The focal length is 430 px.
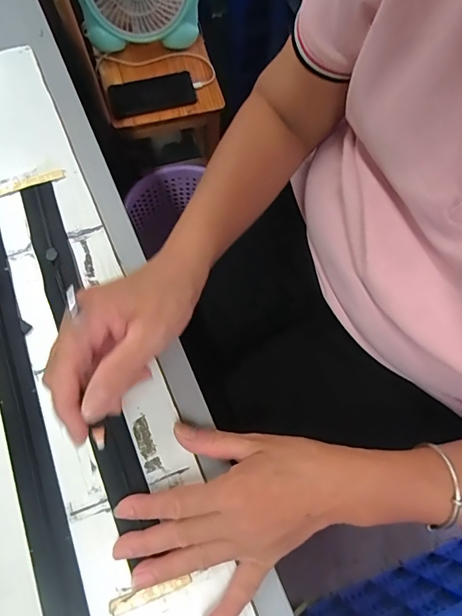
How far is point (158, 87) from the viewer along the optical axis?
85.8cm

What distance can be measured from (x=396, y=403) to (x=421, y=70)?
33.7cm

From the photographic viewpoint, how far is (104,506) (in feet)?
1.022

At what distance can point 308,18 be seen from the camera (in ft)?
1.028

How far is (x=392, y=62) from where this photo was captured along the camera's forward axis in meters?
0.268

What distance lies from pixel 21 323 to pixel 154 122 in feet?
2.030

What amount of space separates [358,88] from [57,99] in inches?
15.21

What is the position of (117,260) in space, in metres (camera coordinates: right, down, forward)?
(-0.104, -0.042, 0.384)

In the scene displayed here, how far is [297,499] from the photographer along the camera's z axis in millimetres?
293

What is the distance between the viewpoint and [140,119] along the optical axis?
0.834 metres

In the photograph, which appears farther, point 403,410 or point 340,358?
point 340,358

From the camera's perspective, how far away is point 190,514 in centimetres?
29.2

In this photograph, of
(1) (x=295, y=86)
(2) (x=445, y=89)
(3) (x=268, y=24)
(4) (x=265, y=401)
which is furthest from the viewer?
(3) (x=268, y=24)

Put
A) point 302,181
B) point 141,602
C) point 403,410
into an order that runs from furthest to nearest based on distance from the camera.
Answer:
1. point 403,410
2. point 302,181
3. point 141,602

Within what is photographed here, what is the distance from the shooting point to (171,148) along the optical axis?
4.342ft

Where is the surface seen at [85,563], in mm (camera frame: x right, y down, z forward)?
(-106, 186, 298)

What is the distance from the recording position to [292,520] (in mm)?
292

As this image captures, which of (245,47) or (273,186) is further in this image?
(245,47)

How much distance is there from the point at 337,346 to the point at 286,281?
0.137 m

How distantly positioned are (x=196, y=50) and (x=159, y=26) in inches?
3.41

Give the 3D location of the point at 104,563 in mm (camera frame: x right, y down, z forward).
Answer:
(-92, 185, 298)

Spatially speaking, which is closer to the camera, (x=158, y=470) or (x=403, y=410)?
(x=158, y=470)

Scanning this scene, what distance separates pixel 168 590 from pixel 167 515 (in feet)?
0.176
